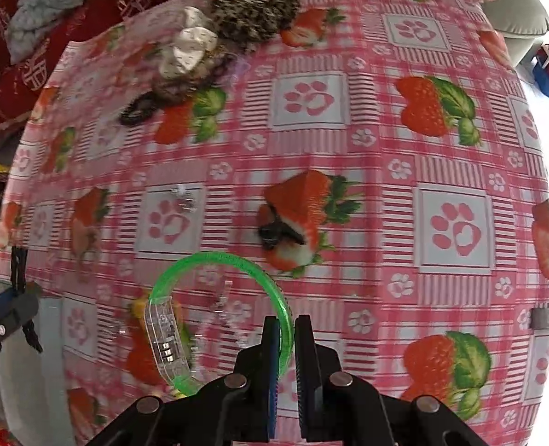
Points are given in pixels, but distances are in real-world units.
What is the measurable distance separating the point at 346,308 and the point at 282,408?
0.10m

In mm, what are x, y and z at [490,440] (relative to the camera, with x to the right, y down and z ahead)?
(196, 190, 139)

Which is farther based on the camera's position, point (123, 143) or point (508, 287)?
point (123, 143)

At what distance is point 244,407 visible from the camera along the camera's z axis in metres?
0.06

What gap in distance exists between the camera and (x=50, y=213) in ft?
1.04

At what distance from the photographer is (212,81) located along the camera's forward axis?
0.942 ft

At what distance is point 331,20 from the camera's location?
279 mm

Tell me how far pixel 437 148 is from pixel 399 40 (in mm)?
150

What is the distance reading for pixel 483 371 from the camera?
16.3cm

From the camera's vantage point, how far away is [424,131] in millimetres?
222

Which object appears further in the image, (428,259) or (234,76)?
(234,76)

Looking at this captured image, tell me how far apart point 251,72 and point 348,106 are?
11.7cm

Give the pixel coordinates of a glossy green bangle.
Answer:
[218,322]

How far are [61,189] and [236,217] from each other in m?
0.29

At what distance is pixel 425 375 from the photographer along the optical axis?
17.5 cm

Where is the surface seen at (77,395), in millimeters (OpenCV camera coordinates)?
(-255, 207, 242)

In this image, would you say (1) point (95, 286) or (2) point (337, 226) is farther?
(1) point (95, 286)

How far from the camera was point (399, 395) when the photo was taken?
176mm
